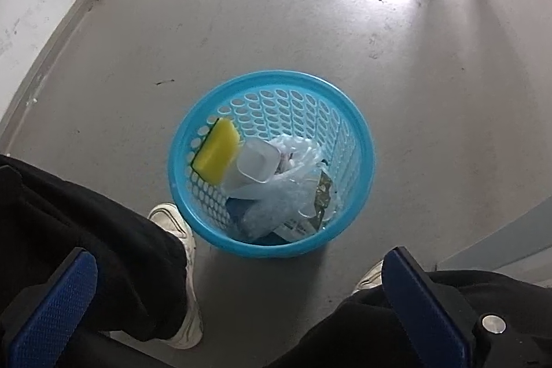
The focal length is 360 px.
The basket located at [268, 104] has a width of 27 cm.
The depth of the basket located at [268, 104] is 56 cm.
